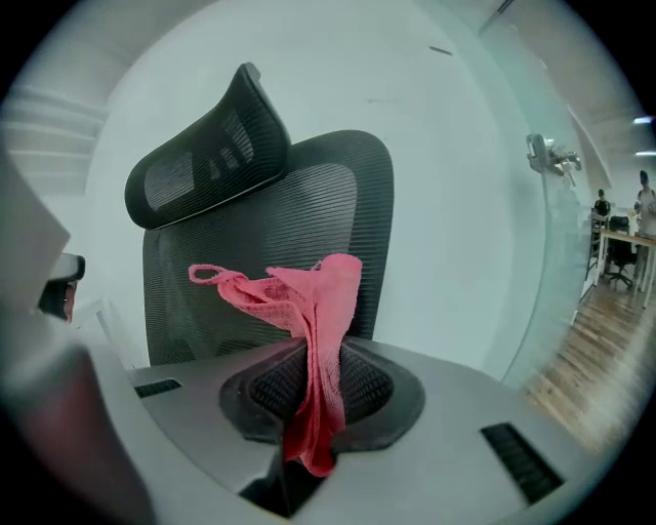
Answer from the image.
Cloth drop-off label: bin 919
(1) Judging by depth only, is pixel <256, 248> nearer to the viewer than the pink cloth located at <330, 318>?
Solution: No
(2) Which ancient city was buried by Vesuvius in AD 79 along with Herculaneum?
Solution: Pompeii
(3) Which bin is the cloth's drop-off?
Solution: Bin 919
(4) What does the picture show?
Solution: A fisheye view of a gripper with a pink cloth at its black fingers, in front of a black mesh office chair with a headrest, with a wood-floored office visible off to the right.
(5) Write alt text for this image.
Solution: A pink cloth at a robot gripper in front of a black mesh office chair.
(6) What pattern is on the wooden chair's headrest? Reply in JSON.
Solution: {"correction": "The chair with the headrest isn't wooden; its back and headrest are black mesh."}
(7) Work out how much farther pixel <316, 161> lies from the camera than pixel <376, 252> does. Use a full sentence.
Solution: Behind pixel <376, 252>, at a greater camera distance, sits pixel <316, 161>, by 3.4 centimeters.
